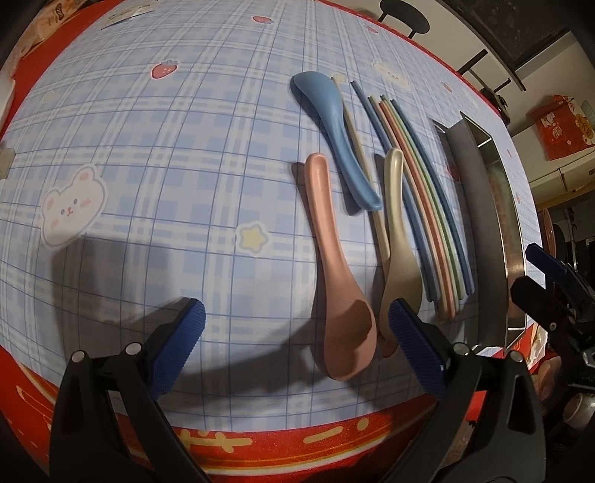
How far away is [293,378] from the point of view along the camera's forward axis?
121 millimetres

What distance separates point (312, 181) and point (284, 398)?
138 millimetres

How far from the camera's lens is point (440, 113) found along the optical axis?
250mm

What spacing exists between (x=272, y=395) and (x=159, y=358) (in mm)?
82

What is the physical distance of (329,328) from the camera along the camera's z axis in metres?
0.12

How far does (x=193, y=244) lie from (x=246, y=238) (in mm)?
31

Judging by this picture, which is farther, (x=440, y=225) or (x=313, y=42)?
(x=313, y=42)

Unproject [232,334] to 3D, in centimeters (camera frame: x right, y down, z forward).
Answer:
(-3.6, 5.4, 11.7)

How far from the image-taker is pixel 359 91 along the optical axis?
0.20m

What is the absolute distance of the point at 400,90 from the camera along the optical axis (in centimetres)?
22.8

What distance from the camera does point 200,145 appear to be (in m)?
0.14

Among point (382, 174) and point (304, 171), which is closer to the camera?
point (304, 171)

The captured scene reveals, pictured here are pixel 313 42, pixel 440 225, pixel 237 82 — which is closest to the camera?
pixel 237 82

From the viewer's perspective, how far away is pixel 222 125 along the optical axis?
0.467 feet

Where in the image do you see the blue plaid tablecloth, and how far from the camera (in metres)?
[148,178], 0.119 metres

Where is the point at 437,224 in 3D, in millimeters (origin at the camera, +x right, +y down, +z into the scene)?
(127, -13, 180)

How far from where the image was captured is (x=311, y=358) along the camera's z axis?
127 millimetres

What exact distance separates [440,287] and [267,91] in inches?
8.71
